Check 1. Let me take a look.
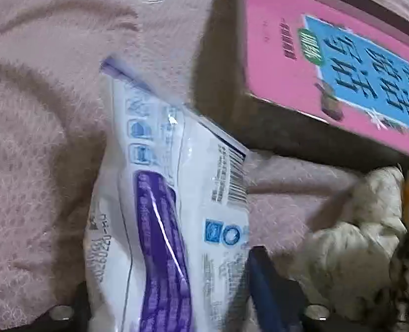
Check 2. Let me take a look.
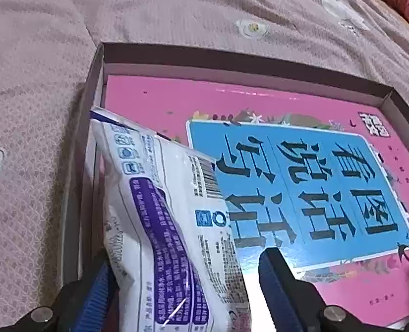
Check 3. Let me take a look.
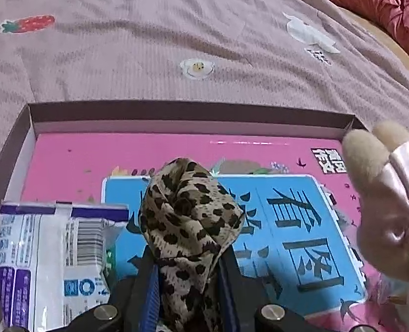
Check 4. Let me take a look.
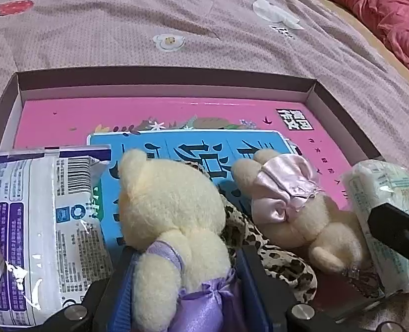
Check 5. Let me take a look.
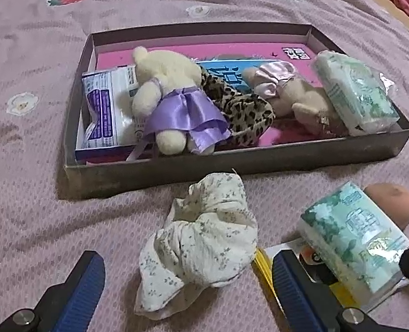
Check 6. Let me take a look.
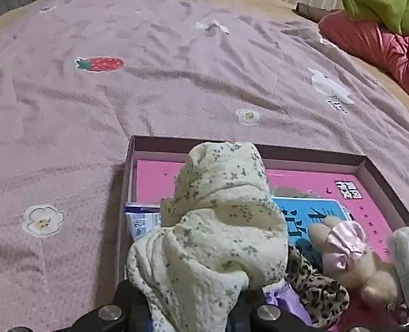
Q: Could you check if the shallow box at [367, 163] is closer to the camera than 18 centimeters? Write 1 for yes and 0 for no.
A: 0
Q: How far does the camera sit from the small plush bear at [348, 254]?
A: 22.5 centimeters
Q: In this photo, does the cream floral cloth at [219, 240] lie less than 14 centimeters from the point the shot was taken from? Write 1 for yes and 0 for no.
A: 1
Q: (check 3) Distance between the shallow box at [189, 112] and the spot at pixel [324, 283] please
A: 16.5 centimeters
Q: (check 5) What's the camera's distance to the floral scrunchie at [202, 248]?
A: 14.7 centimeters
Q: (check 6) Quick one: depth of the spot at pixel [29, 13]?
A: 57.8 centimeters
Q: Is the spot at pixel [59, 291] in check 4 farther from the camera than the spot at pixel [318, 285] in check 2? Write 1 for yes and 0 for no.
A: 0
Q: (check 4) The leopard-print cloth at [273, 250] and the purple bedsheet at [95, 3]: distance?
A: 37.3 centimeters
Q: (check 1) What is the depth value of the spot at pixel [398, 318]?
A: 8.0 centimeters
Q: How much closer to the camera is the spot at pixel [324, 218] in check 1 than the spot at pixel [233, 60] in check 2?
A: 9.3 centimeters
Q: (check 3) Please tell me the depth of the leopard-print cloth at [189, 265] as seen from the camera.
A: 10.3 centimeters
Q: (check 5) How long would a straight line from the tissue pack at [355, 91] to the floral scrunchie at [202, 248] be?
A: 17.0 centimeters
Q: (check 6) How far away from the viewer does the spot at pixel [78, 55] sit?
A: 45.2 centimeters
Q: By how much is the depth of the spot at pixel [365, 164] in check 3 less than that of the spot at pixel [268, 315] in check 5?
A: 6.0 centimeters
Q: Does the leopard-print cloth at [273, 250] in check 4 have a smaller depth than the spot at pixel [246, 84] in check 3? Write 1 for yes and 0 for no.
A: 1
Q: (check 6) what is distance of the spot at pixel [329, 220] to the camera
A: 26.4 centimeters
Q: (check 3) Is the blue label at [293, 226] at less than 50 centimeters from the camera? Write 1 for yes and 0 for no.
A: 1
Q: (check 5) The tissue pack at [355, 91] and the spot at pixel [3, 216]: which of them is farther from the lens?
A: The tissue pack at [355, 91]
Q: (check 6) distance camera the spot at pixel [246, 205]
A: 9.1 centimeters
